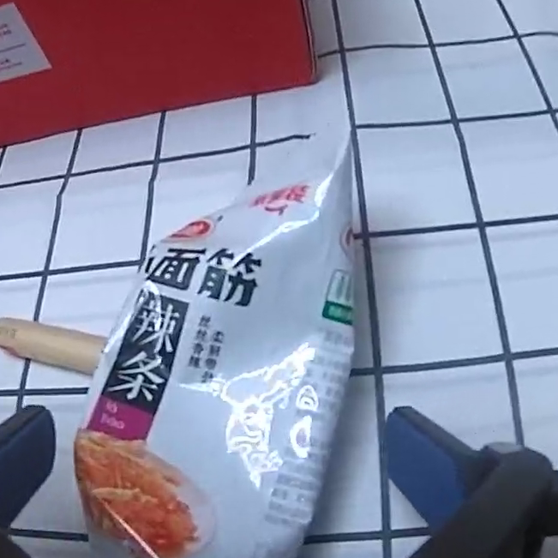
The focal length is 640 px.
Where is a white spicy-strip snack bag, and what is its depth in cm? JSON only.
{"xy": [237, 393], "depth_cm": 14.9}
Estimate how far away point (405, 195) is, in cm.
20.7
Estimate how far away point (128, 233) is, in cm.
22.7
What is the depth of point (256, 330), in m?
0.154
